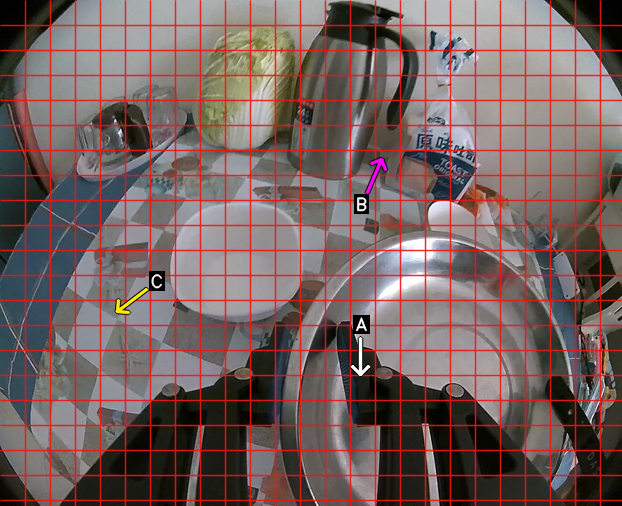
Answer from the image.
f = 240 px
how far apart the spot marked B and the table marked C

48.4 cm

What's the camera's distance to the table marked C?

19.7 cm

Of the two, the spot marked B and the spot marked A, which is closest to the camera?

the spot marked A

